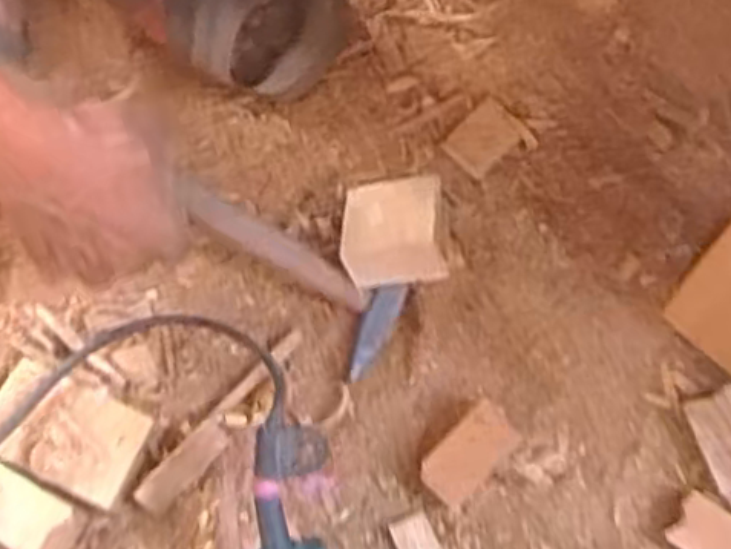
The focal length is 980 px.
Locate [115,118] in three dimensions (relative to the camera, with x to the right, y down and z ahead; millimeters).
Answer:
(-126, -79, 507)

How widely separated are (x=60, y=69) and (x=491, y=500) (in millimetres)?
430

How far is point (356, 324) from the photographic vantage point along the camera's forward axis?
0.640 meters

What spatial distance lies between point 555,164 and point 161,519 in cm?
34.5

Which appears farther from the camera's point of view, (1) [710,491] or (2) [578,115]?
(2) [578,115]

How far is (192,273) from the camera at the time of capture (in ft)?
2.207

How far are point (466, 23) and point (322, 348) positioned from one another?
0.254m

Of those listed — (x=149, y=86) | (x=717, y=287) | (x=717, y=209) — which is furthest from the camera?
(x=149, y=86)

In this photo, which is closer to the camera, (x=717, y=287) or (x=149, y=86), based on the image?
(x=717, y=287)

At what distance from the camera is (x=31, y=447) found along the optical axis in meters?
0.602

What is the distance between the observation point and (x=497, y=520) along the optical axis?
600mm

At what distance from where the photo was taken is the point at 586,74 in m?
0.674

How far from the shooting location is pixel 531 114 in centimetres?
67.2

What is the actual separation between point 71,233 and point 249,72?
8.50 inches

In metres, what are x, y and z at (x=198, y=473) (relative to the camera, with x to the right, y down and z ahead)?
(-0.105, 0.125, 0.619)

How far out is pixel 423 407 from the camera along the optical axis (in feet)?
2.063

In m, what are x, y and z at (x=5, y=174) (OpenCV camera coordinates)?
(-0.166, -0.046, 0.465)

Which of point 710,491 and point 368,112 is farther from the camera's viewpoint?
point 368,112

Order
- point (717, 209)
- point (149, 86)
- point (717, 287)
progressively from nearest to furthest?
1. point (717, 287)
2. point (717, 209)
3. point (149, 86)

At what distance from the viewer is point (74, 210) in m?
0.509

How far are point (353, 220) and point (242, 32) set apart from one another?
0.171m

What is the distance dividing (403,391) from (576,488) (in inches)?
4.97

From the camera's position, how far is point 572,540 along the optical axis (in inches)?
23.44
